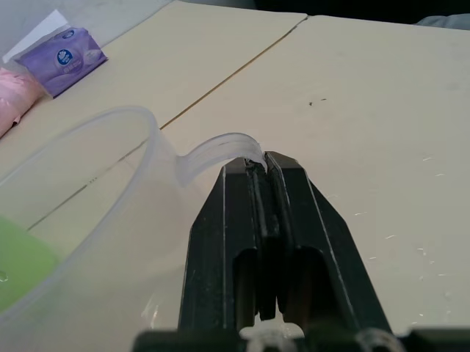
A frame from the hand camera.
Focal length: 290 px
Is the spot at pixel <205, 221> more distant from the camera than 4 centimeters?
Yep
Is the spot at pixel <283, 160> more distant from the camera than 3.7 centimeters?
Yep
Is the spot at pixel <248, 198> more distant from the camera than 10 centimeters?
Nope
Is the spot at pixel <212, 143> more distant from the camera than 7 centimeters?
Yep
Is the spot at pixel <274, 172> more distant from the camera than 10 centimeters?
Nope
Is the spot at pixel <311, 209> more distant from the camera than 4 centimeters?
Yep
